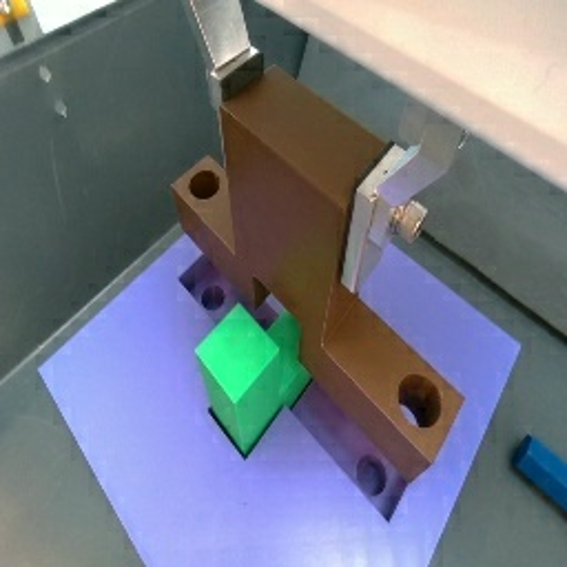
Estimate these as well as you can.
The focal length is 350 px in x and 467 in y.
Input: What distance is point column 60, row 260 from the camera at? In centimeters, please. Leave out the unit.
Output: 28.4
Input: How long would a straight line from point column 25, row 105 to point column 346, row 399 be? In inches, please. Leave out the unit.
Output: 10.2
